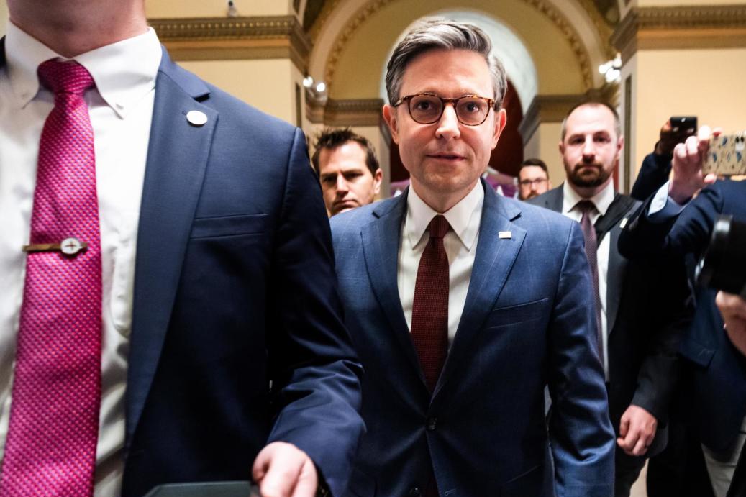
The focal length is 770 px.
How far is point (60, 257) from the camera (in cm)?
86.8
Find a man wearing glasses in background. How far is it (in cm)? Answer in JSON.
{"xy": [470, 324], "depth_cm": 123.5}
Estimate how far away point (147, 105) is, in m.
0.965
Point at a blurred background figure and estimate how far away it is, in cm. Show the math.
Location: (346, 170)
Edges: (336, 129), (355, 208)
Size in pixels = √((355 - 336)² + (208 - 129)²) = 81 px
Actual size ≈ 24.4 cm
Distance = focal length · actual size / size in pixels = 770 · 24.4 / 81 = 232.0 cm
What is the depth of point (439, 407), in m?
1.246
